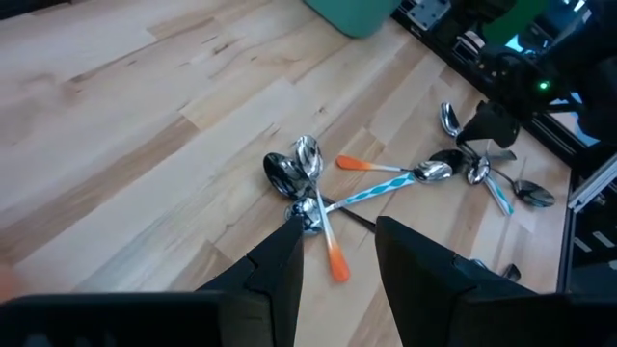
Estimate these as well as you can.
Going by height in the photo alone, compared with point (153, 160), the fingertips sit lower.
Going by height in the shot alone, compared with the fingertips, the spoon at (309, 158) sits higher.
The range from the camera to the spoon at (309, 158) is 0.369 metres.
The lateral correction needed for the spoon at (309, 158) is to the left.
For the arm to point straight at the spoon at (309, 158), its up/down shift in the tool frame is 0.050 metres down.
